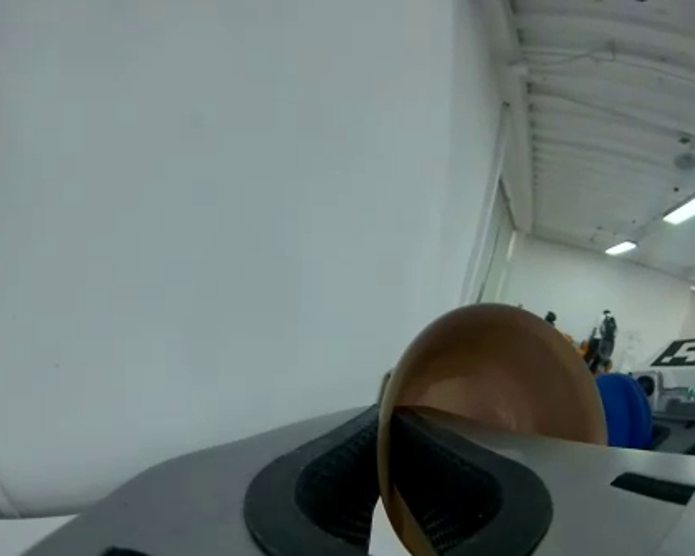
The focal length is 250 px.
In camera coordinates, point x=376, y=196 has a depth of 63.3 cm.
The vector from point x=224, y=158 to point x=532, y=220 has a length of 565.1 cm.
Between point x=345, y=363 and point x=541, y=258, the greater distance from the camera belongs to point x=541, y=258.
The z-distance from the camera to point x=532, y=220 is 425.5 cm.
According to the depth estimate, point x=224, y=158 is 34.5 cm from the camera.
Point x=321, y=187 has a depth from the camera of 49.8 cm.
